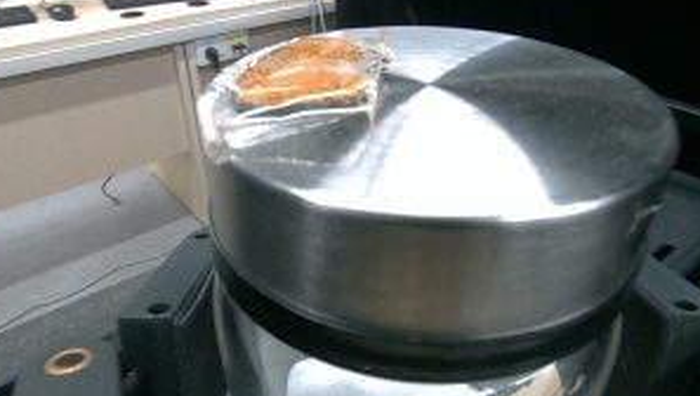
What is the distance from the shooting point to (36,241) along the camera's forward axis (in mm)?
1824

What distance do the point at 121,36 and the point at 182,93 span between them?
0.25 meters

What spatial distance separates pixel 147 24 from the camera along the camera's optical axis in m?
1.47

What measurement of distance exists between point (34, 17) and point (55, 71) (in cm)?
31.3

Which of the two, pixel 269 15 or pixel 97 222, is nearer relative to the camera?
pixel 269 15

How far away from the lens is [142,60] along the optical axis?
147.9cm

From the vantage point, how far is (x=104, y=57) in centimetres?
141.0

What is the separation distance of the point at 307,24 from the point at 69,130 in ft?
2.72

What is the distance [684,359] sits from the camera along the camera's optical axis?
73 millimetres

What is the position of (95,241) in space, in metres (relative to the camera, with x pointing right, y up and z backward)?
(-0.907, -0.156, -1.825)

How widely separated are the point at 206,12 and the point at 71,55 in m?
0.41

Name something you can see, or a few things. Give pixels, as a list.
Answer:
- brushed metal lid [446,154]

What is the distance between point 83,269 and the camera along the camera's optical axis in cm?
169.7

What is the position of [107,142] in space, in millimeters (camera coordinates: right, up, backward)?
(-717, 163, -1523)

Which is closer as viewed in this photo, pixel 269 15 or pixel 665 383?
pixel 665 383

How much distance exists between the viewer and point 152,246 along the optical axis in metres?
1.80

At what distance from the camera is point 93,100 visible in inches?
56.73

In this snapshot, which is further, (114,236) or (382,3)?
(114,236)
